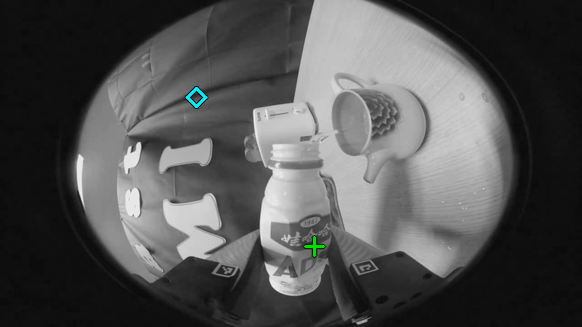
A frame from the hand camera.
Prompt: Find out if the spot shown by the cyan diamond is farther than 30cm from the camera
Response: yes

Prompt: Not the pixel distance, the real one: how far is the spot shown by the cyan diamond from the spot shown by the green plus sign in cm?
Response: 89.3cm

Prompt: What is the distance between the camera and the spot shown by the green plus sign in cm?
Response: 8.9cm

